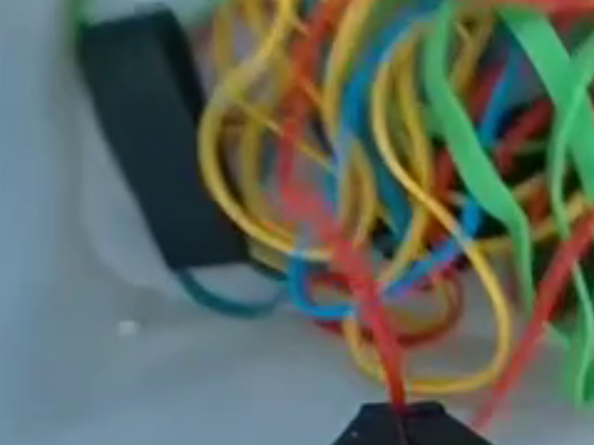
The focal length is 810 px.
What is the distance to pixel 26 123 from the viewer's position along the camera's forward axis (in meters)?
0.168

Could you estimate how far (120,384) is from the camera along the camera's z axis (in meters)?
0.177

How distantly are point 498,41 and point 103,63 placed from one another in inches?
3.14

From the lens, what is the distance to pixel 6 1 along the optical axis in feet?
0.513

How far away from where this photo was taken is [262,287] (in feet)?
0.670

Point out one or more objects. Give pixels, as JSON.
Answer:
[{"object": "red rubber band", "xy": [374, 321]}]

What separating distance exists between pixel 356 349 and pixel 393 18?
72 mm

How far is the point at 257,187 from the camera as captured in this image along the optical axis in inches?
7.13

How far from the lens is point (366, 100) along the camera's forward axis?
0.165 metres

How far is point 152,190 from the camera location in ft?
0.582

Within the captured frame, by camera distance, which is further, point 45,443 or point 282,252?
point 282,252

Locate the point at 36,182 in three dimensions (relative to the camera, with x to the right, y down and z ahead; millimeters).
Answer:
(-56, -8, 174)

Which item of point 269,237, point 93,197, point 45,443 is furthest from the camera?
point 93,197

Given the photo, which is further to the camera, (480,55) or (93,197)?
(93,197)

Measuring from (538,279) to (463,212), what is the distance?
2.2 centimetres

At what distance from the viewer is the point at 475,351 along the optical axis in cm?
18.9

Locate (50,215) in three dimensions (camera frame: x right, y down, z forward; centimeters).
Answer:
(-5.5, -0.1, 18.2)

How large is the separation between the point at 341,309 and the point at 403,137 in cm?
4.0
